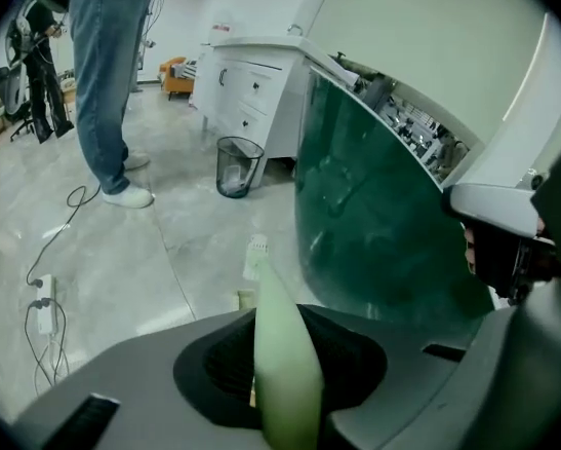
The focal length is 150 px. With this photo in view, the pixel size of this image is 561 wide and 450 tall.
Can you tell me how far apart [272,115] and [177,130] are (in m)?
1.082

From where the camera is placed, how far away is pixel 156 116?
1.243 metres

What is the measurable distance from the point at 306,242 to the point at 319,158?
0.267 m

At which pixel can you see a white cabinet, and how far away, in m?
(249, 87), 0.672 m

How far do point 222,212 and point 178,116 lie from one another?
1.559 metres

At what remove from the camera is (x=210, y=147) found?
43.55 inches

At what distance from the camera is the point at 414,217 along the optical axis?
214mm

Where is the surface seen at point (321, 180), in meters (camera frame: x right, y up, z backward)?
(0.092, 0.100, -0.334)

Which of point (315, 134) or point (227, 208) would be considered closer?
point (315, 134)

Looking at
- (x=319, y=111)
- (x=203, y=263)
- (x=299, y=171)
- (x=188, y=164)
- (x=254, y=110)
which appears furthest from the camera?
(x=188, y=164)

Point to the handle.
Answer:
(286, 369)

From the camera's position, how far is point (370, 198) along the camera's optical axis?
0.262 metres

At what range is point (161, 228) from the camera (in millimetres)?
592

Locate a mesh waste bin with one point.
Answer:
(237, 164)

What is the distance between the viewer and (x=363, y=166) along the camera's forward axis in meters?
0.245

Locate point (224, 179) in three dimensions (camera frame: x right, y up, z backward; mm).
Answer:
(-294, 239, -765)

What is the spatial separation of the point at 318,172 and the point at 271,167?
35.70 inches

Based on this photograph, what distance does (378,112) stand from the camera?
965mm

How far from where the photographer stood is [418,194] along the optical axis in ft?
0.642

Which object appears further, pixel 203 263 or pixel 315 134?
pixel 203 263
